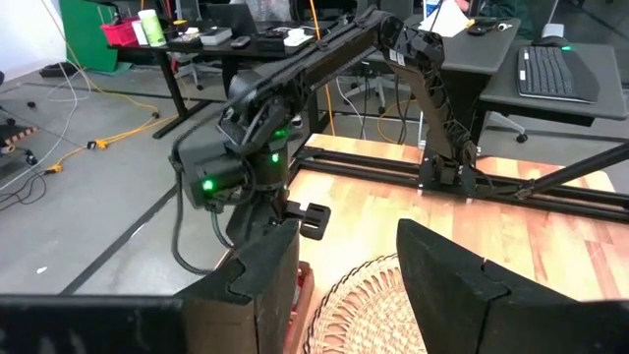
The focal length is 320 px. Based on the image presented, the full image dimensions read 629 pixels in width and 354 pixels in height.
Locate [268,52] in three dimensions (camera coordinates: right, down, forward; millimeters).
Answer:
(-286, -749, 1866)

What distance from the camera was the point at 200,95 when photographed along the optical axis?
3340 millimetres

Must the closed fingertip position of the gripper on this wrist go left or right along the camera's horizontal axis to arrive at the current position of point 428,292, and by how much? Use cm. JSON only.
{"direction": "right", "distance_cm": 1.8}

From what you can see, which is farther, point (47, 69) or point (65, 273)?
point (47, 69)

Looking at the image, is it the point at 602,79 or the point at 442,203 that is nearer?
the point at 442,203

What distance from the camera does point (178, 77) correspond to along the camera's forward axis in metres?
3.584

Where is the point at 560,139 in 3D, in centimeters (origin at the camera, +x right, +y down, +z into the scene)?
(174.8, -29.5, 226.5)

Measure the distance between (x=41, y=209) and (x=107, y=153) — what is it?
0.661m

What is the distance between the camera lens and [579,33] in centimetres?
272.8

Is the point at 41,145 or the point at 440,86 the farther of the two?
the point at 41,145

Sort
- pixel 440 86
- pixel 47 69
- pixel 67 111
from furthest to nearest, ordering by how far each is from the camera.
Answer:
pixel 47 69 → pixel 67 111 → pixel 440 86

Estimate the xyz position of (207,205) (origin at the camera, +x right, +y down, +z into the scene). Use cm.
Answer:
(-12.9, 2.9, 37.6)

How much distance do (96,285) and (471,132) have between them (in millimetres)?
1877

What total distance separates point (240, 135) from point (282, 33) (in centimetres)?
195.1

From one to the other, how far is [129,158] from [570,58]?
277.4 centimetres

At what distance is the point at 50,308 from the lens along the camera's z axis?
35mm

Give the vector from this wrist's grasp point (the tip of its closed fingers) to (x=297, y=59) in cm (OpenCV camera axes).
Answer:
(-3.5, -16.6, 27.8)

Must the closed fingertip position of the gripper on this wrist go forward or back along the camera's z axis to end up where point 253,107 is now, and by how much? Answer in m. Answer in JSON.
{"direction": "forward", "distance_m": 0.241}

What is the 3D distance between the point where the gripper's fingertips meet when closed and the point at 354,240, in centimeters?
54.9

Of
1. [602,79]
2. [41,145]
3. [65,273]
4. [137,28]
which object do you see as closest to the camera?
[602,79]

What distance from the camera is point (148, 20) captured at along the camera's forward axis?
210.3cm

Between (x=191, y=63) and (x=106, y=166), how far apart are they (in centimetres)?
165.5

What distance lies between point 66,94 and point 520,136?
4.650 meters

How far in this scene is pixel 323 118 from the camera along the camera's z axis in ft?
8.624

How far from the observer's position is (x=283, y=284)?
0.083 m

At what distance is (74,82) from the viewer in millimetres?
3945

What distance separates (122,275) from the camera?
1650 mm
